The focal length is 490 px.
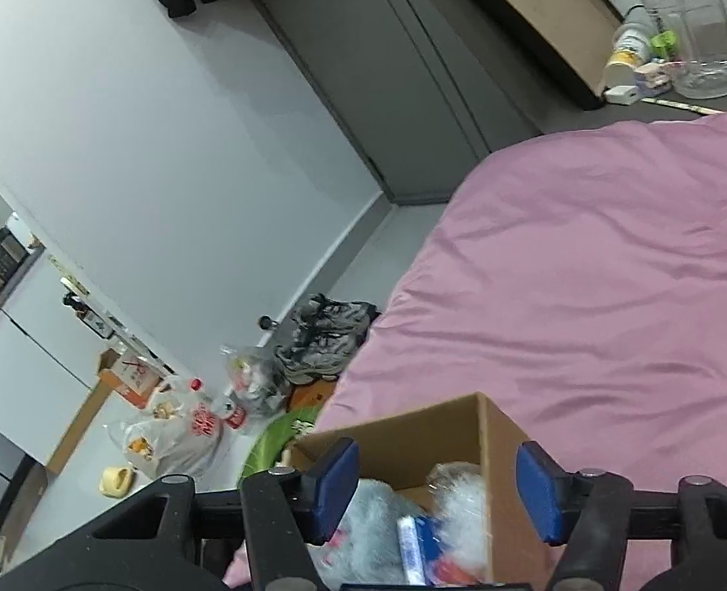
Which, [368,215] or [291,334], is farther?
[368,215]

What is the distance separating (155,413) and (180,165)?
0.713 metres

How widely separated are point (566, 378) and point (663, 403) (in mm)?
80

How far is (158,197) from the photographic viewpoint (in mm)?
1215

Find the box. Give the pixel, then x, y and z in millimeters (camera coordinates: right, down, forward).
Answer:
(488,444), at (64, 77, 240)

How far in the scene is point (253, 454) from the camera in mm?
1210

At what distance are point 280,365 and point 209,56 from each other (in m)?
0.900

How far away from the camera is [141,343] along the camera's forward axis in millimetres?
1433

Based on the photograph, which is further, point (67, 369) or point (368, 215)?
point (67, 369)

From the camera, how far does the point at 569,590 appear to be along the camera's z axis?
51 millimetres

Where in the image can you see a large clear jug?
[691,31]

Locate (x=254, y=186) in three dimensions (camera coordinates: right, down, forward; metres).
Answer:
(-0.324, -0.319, 1.395)

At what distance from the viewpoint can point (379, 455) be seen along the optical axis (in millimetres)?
328

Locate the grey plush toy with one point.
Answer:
(370, 529)

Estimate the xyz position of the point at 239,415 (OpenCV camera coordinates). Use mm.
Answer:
(-345, 320, 1285)

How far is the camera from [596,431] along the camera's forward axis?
292 mm

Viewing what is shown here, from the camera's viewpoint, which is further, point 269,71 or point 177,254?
point 269,71

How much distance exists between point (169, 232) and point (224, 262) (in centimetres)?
18.8

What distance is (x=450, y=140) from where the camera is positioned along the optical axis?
135.6cm

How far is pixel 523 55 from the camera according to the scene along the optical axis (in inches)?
25.54
